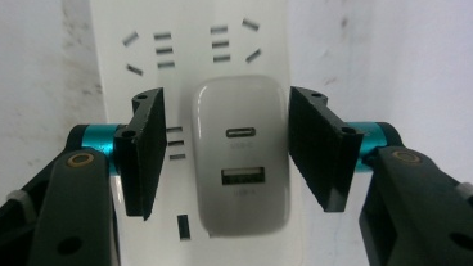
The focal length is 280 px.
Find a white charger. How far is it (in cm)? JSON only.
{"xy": [243, 156], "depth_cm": 9.9}
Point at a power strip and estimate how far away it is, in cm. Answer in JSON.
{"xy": [189, 30], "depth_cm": 12.3}
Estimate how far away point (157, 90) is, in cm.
10.3
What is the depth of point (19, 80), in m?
0.155
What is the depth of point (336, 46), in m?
0.152
